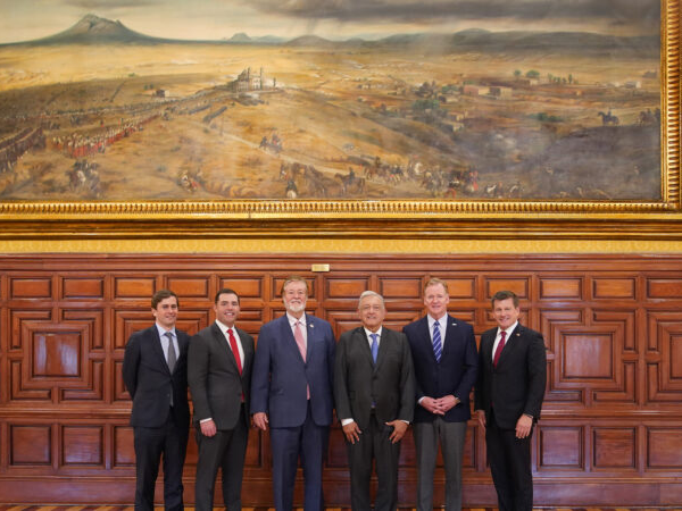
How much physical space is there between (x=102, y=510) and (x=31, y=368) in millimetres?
1248

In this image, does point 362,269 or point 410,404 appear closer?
point 410,404

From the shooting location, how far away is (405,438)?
16.6ft

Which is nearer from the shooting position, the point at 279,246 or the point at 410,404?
the point at 410,404

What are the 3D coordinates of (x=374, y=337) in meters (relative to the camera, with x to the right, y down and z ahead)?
(0.22, 0.55, 4.37)

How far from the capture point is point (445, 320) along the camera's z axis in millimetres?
4428

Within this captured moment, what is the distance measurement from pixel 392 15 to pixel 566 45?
1421 mm

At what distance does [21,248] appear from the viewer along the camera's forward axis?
207 inches

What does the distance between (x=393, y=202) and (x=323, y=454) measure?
2.03 meters

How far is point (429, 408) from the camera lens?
4.32m

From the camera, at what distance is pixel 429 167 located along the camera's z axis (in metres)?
5.27

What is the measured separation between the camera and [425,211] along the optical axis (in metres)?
5.24

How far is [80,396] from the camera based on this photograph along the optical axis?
515cm

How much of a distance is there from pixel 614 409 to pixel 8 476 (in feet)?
15.7

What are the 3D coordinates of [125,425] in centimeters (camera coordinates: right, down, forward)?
(-169, 133, 512)

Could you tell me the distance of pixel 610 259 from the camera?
17.0ft

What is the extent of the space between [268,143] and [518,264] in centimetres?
221

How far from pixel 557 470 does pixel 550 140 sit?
261 cm

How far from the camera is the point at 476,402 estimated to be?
4471 millimetres

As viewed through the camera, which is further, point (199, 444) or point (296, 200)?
point (296, 200)

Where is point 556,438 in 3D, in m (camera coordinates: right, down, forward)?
(1.68, 1.43, 5.15)
